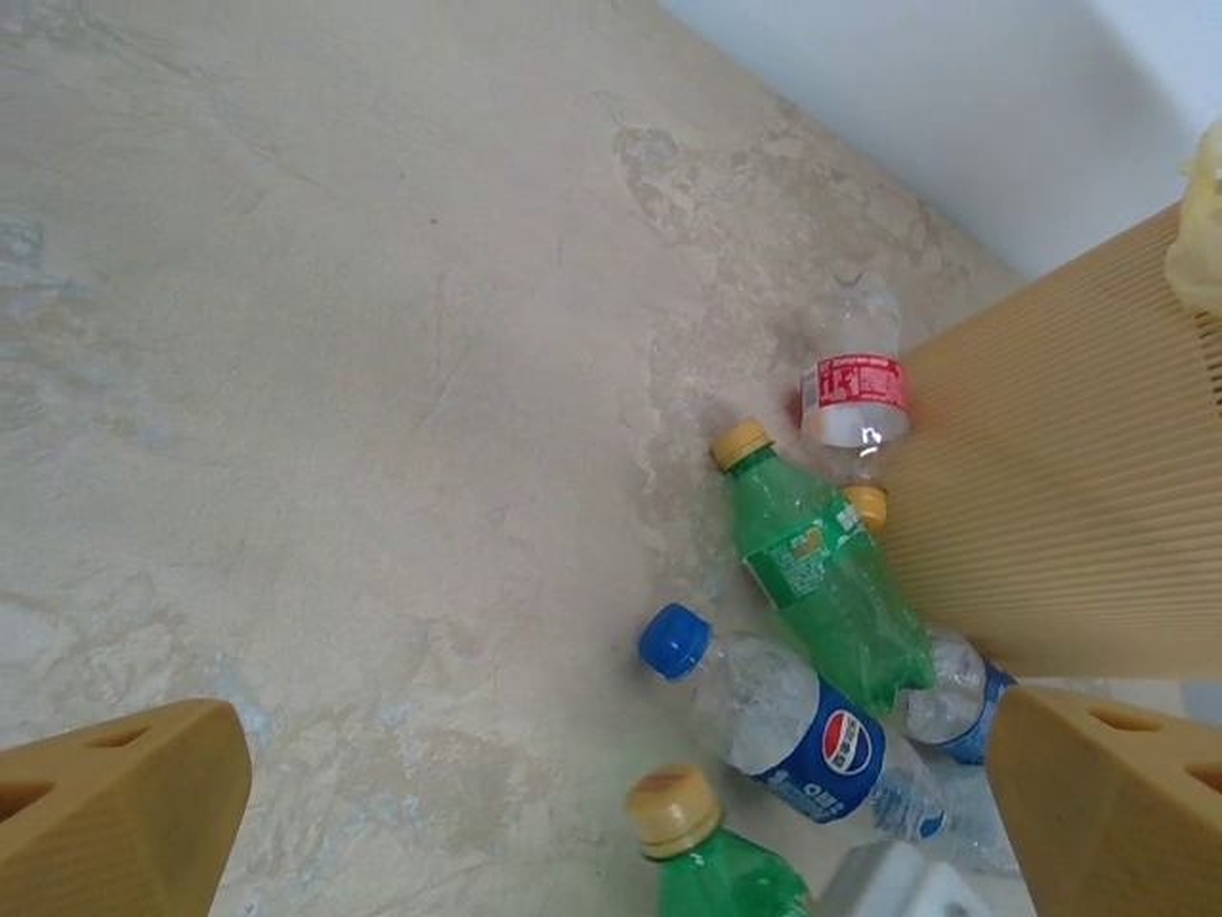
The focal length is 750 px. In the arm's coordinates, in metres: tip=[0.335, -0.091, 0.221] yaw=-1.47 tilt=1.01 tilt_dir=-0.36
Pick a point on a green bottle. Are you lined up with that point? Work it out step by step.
Green bottle: pixel (831, 574)
Going straight down, the gripper lands at: (256, 754)
Error right in the image ≈ 0.241 m
Error up in the image ≈ 0.086 m
Image right, in the arm's axes = (cos(yaw), sin(yaw)) = (cos(-1.47), sin(-1.47)) = (0.101, -0.995)
Image up, in the arm's axes = (-sin(yaw), cos(yaw)) = (0.995, 0.101)
Move = error right × image right + error up × image up = 0.241 × (0.101, -0.995) + 0.086 × (0.995, 0.101) = (0.110, -0.231) m
Target = tip + move = (0.335, -0.091) + (0.110, -0.231) = (0.445, -0.322) m
Length of the move = √(0.110² + (-0.231)²) = 0.256 m
Lined up (within 0.02 m)? 0.256 ≥ 0.02, so no
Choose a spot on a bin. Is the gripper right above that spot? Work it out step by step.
Bin: pixel (1070, 497)
Going straight down, the gripper lands at: (256, 754)
Error right in the image ≈ 0.311 m
Error up in the image ≈ 0.115 m
Image right, in the arm's axes = (cos(yaw), sin(yaw)) = (cos(-1.47), sin(-1.47)) = (0.101, -0.995)
Image up, in the arm's axes = (-sin(yaw), cos(yaw)) = (0.995, 0.101)
Move = error right × image right + error up × image up = 0.311 × (0.101, -0.995) + 0.115 × (0.995, 0.101) = (0.146, -0.298) m
Target = tip + move = (0.335, -0.091) + (0.146, -0.298) = (0.481, -0.389) m
Length of the move = √(0.146² + (-0.298)²) = 0.332 m
Lined up (within 0.02 m)? 0.332 ≥ 0.02, so no
